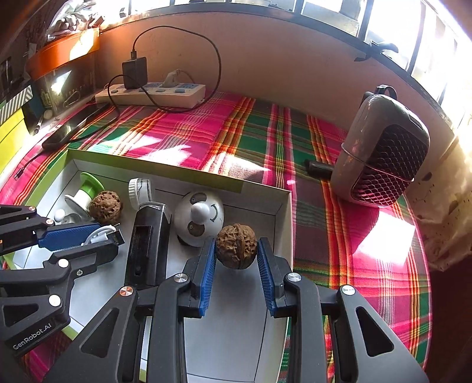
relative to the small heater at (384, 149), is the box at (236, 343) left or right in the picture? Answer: left
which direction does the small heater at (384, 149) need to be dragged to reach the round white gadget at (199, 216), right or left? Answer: left
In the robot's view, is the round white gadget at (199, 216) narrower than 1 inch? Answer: no
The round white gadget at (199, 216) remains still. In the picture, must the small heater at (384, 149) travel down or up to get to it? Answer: down
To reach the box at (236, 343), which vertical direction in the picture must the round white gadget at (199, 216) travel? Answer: down
